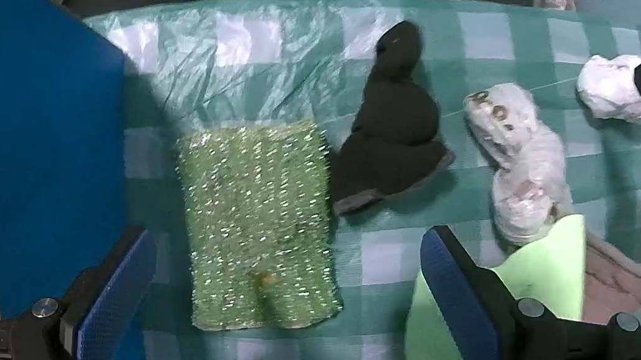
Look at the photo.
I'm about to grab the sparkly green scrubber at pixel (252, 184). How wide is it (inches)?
2.8 inches

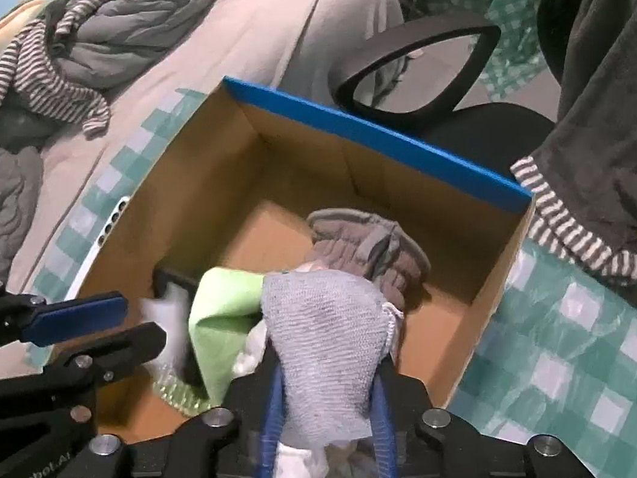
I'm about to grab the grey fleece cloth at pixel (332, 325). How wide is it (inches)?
1.2 inches

